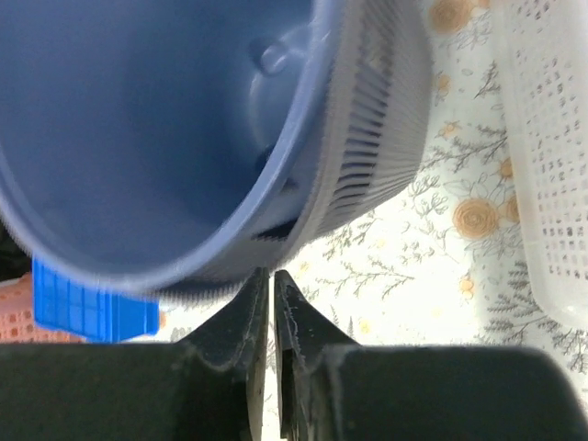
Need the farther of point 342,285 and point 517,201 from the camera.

point 342,285

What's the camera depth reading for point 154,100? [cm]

20.7

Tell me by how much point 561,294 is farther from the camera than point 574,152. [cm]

5.5

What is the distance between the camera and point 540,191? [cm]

34.3

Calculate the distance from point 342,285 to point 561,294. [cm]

20.6

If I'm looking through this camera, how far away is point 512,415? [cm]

3.1

